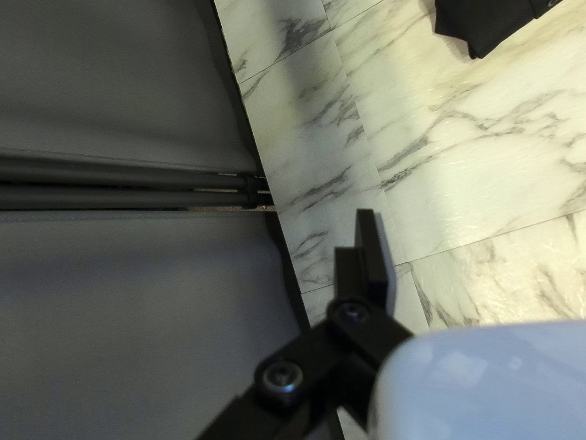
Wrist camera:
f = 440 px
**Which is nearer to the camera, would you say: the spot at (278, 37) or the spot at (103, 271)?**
The spot at (103, 271).

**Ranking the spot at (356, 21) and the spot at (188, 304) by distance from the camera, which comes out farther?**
The spot at (356, 21).

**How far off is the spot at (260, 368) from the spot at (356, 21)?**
53.7 cm.

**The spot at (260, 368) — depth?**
9.3 cm.

